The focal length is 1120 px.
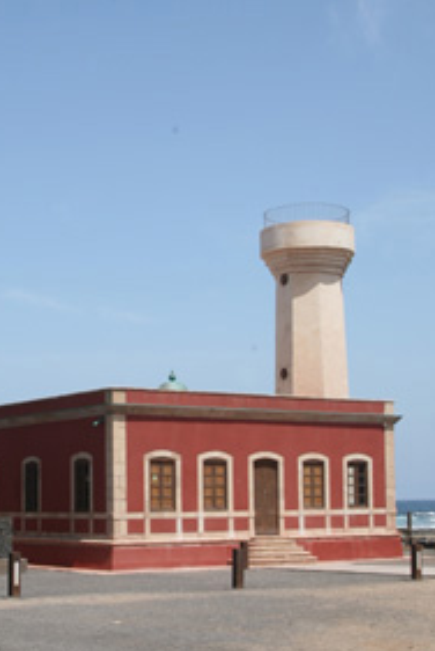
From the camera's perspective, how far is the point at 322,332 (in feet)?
115

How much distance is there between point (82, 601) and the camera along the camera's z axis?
1786 centimetres

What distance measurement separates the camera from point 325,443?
31.4 metres

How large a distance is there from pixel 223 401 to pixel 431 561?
24.5 feet

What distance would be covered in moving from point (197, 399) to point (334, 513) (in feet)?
18.0

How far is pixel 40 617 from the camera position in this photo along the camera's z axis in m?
15.4

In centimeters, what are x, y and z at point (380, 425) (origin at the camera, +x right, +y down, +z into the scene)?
(468, 290, 3268)

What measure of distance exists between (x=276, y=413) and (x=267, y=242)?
7.18 metres

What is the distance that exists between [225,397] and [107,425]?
3689 mm

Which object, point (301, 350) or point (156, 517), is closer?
point (156, 517)

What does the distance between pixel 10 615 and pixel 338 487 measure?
56.0 ft

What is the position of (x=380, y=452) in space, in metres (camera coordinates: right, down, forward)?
(4.69, 3.70, 32.69)

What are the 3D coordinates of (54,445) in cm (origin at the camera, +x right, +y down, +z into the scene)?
(-439, 325, 2984)

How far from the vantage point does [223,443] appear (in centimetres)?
2940

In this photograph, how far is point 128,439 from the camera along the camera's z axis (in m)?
27.6

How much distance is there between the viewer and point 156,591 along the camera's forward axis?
19696 millimetres

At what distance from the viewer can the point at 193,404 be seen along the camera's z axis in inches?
1133

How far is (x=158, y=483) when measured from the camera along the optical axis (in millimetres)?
28141

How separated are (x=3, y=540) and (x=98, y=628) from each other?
1042 cm
